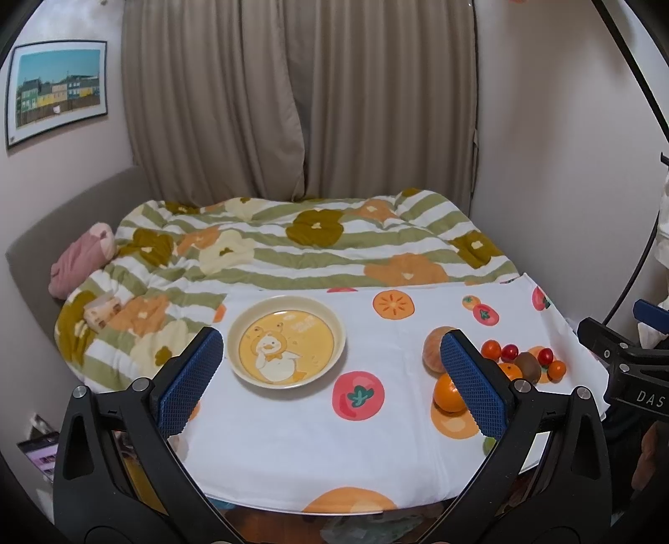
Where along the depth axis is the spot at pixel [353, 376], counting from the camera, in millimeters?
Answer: approximately 361 mm
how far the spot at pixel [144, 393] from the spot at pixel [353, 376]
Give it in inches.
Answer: approximately 13.6 in
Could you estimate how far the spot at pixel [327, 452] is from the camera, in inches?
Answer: approximately 10.2 in
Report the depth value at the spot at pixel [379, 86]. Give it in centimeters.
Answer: approximately 114.4 cm
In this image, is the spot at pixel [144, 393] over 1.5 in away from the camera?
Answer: yes
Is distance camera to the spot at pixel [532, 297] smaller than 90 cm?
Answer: yes
